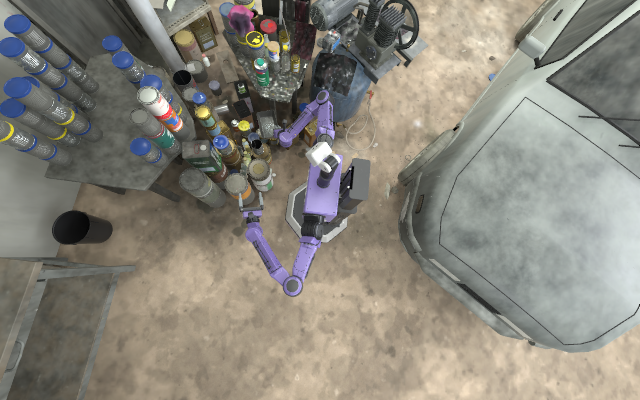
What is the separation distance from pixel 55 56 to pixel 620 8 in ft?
10.699

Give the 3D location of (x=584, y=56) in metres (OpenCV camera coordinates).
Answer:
(1.621, -0.880, 1.575)

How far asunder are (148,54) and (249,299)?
8.010 ft

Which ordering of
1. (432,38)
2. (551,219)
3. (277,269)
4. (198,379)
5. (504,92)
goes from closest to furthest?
1. (277,269)
2. (551,219)
3. (504,92)
4. (198,379)
5. (432,38)

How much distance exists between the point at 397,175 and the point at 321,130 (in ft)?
4.103

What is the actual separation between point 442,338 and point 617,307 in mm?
1101

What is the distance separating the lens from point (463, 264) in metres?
1.602

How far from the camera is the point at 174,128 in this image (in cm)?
153.9

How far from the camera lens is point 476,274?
5.218ft

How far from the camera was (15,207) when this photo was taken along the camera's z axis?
1648 mm

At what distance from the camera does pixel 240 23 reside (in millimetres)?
1550

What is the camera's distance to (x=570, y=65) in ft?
5.263

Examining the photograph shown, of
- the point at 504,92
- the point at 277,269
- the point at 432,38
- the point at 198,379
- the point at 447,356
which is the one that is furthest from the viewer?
the point at 432,38

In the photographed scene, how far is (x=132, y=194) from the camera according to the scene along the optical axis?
2137 millimetres

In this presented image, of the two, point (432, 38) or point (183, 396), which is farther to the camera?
point (432, 38)

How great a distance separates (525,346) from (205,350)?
264.9 centimetres

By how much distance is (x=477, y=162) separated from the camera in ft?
5.342

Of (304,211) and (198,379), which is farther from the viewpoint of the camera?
(198,379)

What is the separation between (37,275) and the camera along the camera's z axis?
3.871ft

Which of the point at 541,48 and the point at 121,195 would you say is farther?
the point at 121,195

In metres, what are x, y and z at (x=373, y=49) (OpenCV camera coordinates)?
(0.365, -1.027, 1.754)

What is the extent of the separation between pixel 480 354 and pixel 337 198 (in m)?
1.996

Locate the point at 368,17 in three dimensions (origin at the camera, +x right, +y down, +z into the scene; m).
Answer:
(0.315, -1.183, 1.667)
